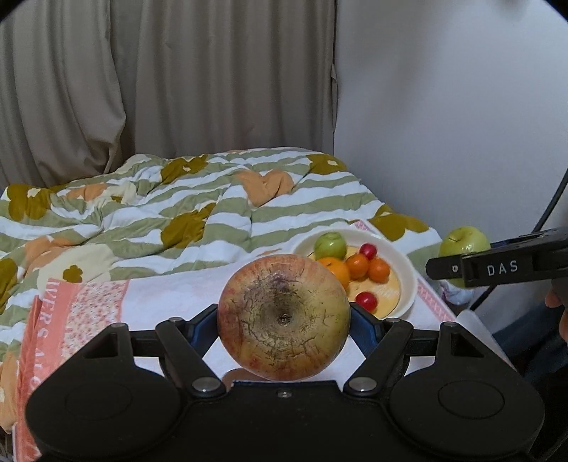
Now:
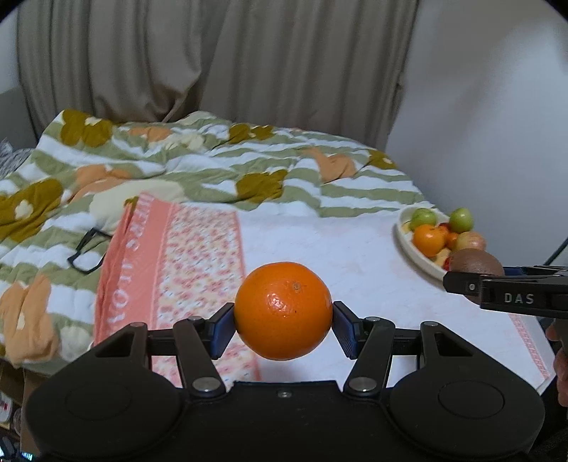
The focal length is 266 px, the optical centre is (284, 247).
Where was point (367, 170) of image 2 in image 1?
[307, 180]
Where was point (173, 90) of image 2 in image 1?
[103, 142]
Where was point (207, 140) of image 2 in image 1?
[140, 187]
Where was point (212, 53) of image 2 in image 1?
[134, 94]
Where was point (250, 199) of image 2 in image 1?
[176, 245]
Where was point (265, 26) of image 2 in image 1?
[181, 53]
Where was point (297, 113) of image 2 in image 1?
[233, 133]
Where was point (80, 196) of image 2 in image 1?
[30, 271]
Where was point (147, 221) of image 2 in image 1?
[54, 307]
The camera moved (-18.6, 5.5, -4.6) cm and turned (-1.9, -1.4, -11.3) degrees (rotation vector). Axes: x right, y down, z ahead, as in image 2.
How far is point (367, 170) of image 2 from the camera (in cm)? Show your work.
In image 1: (307, 180)
Lens distortion: too large to triangulate
Estimated depth ≈ 106.3 cm
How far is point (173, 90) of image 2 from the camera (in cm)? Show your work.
In image 1: (103, 142)
Lens distortion: too large to triangulate
Estimated depth ≈ 101.4 cm
